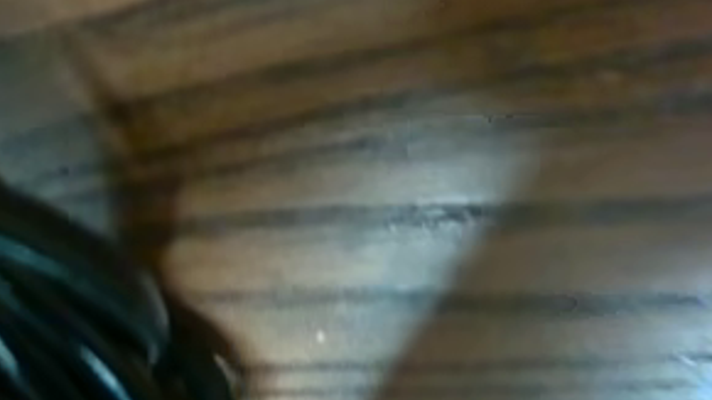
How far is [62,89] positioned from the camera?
0.236 feet

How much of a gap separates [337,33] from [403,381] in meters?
0.038

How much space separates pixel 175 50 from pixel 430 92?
0.022 m

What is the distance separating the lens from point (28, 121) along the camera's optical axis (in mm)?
75

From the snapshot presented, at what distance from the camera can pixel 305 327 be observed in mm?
82

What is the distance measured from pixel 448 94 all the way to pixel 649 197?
0.057 feet

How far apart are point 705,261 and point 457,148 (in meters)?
0.021

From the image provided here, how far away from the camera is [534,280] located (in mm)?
72

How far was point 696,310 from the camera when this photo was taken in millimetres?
70

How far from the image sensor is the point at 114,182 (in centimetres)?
7.7

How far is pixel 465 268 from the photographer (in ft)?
0.241

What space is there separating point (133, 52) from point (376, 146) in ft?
0.074

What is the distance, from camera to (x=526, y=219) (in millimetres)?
69

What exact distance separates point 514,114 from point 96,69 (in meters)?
0.036

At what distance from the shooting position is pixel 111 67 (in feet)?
0.227

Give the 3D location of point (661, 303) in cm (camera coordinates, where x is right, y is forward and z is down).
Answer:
(2.5, 7.1, 0.9)

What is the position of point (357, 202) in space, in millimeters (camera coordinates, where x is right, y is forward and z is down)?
(0, 72, 0)

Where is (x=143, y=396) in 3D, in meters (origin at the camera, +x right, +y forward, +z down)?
(-0.022, 0.080, 0.021)
